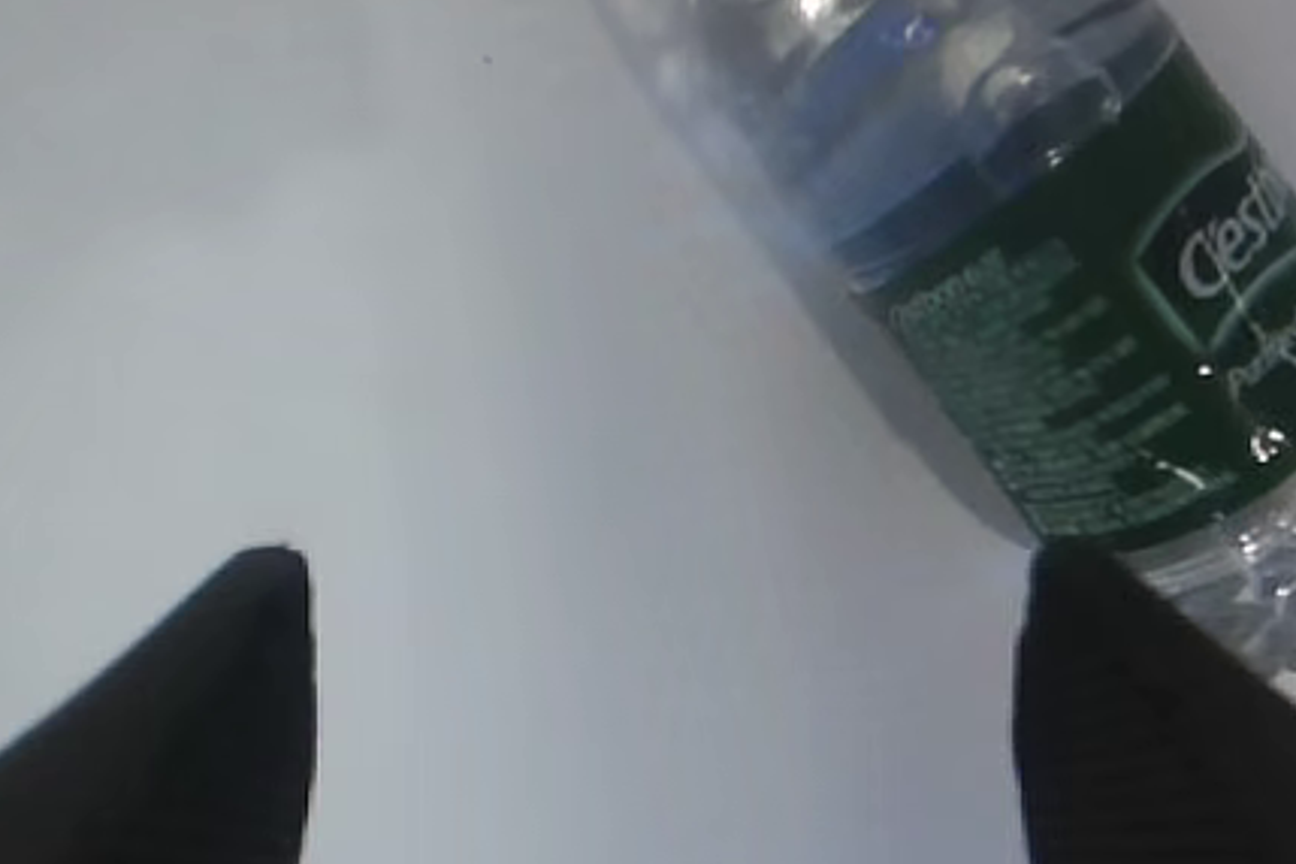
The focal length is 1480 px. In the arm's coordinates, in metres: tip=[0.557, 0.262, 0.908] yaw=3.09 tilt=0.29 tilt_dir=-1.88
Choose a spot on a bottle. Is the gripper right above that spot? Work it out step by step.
Bottle: at (934, 52)
Where the gripper would land: (597, 373)
Gap right in the picture ~ 0.043 m
Gap up in the picture ~ 0.052 m
Picture right, in the arm's axes = (cos(yaw), sin(yaw)) = (cos(3.09), sin(3.09)) = (-0.999, 0.052)
Picture up, in the arm's axes = (-sin(yaw), cos(yaw)) = (-0.052, -0.999)
Move = gap right * picture right + gap up * picture up = 0.043 * (-0.999, 0.052) + 0.052 * (-0.052, -0.999) = (-0.046, -0.050) m
New position = tip + move = (0.557, 0.262) + (-0.046, -0.050) = (0.511, 0.212) m
Length of the move = sqrt((-0.046)**2 + (-0.050)**2) = 0.068 m
Lined up (within 0.02 m)? 0.068 >= 0.02, so no
